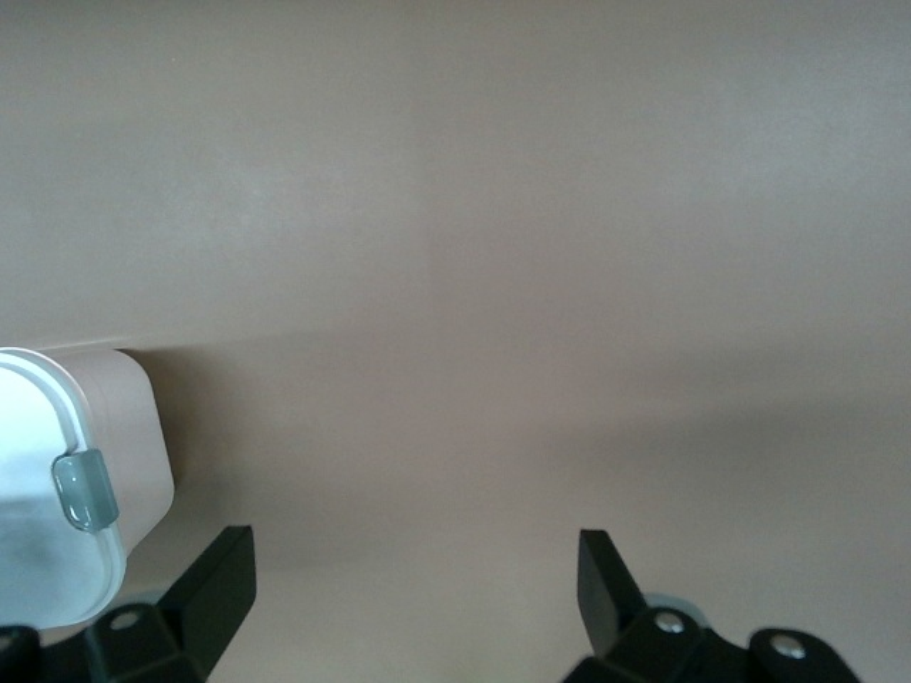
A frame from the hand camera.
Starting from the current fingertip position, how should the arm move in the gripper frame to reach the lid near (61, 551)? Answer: 30.8 centimetres left, 14.0 centimetres down, 26.6 centimetres forward.
